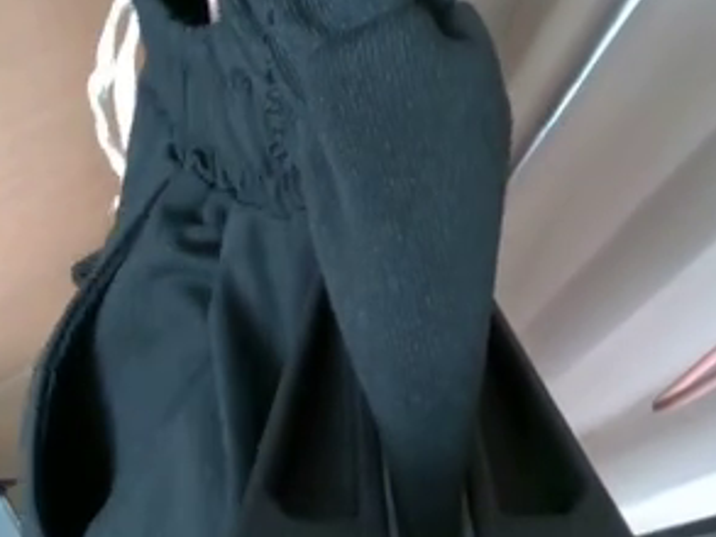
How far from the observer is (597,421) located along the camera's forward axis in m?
1.127

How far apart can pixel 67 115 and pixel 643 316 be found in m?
0.941

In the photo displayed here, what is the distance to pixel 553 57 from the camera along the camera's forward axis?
2.614 ft

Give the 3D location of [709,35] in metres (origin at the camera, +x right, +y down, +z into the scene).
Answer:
(0.280, -0.185, 0.638)

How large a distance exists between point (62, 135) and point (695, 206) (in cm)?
96.5

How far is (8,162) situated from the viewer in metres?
1.232

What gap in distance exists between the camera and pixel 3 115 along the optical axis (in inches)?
49.66

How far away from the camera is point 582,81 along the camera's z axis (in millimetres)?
786

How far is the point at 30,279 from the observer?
116.3 centimetres

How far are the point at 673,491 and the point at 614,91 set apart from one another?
57.6 cm

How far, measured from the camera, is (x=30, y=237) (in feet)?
3.903

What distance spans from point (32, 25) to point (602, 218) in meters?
1.014

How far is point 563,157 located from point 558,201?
2.58 inches

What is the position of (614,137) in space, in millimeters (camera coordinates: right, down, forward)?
(254, -128, 789)

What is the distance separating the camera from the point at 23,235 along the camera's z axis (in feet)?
3.902

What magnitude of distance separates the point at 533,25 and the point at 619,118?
128 millimetres

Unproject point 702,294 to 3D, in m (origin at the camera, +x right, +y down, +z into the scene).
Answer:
(0.349, 0.027, 0.802)

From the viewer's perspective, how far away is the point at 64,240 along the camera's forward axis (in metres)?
1.201
